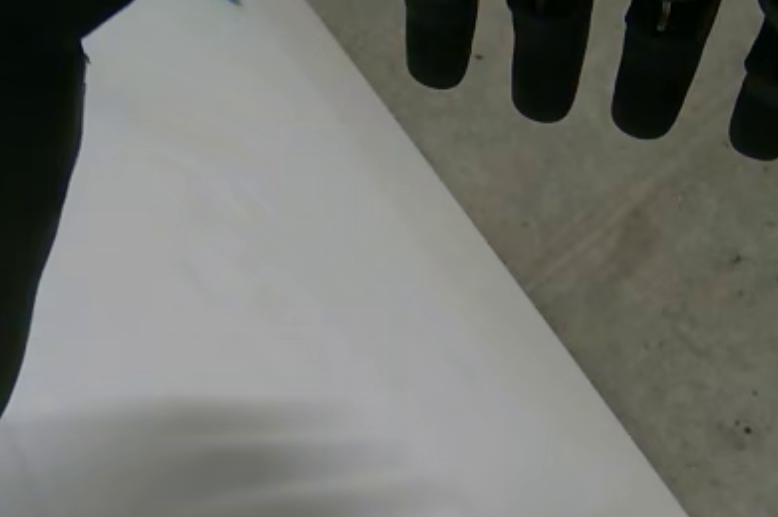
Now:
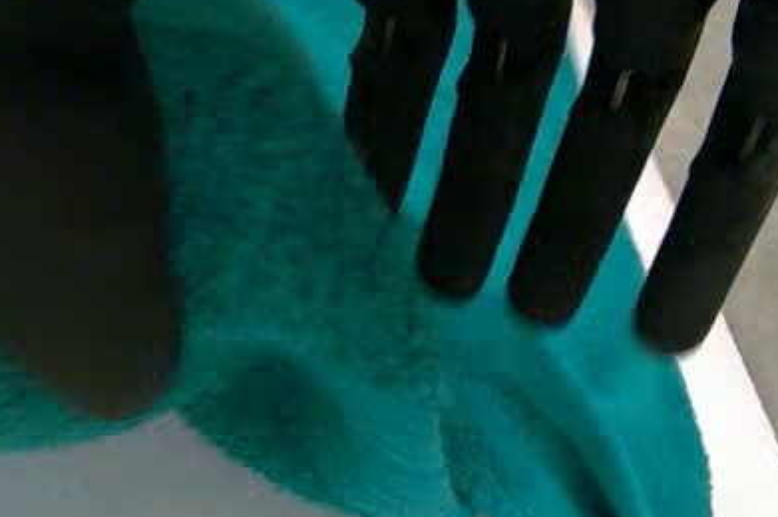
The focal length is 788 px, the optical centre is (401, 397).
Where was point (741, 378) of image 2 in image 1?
[593, 401]
